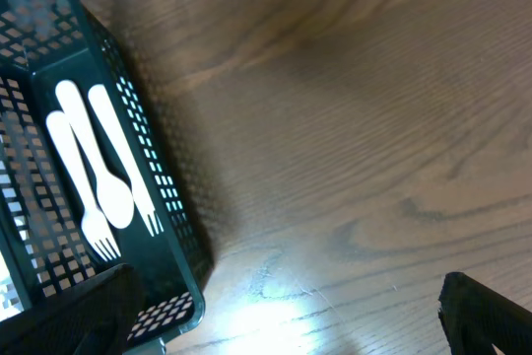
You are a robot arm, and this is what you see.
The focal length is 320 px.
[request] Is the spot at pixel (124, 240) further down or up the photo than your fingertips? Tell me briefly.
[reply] In the photo, the spot at pixel (124, 240) appears further up.
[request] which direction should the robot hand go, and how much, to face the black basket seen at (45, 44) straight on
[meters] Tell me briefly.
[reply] About 0.232m to the left and 0.060m up.
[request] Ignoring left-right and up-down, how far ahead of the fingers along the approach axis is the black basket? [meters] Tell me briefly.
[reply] Approx. 0.250m.
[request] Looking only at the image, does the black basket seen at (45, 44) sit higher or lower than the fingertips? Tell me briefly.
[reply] In the image, the black basket seen at (45, 44) appears higher than the fingertips.
